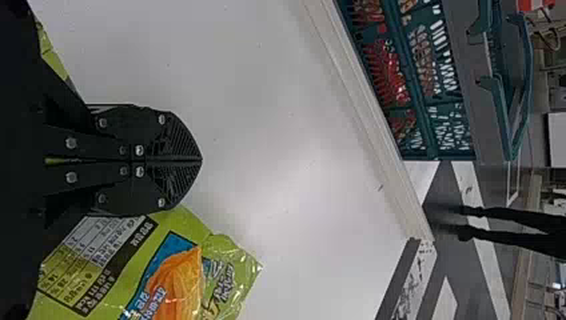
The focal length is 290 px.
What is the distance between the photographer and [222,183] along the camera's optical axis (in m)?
0.26

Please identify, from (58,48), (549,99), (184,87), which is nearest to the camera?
(58,48)

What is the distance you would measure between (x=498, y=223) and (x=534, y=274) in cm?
237.2

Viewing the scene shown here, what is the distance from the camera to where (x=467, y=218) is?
3.32 meters

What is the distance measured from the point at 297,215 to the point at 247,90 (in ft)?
0.48

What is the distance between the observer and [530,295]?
5.38 m

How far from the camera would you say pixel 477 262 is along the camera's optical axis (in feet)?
11.75

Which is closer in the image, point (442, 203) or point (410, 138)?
point (410, 138)

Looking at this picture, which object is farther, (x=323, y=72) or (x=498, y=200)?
(x=498, y=200)

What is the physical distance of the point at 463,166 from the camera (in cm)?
318.6

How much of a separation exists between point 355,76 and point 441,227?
281.7 centimetres

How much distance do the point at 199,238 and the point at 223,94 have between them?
126 millimetres

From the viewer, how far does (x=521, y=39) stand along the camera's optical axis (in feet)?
1.39

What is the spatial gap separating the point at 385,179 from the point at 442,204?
8.771 ft

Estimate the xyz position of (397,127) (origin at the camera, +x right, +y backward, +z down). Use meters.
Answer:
(0.162, -0.429, -0.047)

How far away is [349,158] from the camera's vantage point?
0.40m

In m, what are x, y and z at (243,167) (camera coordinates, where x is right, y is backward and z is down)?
(-0.042, -0.278, 0.008)

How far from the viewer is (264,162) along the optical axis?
296mm

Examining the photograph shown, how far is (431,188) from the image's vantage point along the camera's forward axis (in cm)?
254.2

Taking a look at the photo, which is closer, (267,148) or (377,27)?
(267,148)

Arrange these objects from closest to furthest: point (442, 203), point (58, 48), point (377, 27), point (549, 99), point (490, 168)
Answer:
point (58, 48) → point (377, 27) → point (442, 203) → point (490, 168) → point (549, 99)

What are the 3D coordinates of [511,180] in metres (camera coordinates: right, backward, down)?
(3.998, -5.120, 0.391)

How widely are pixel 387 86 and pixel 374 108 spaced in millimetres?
53
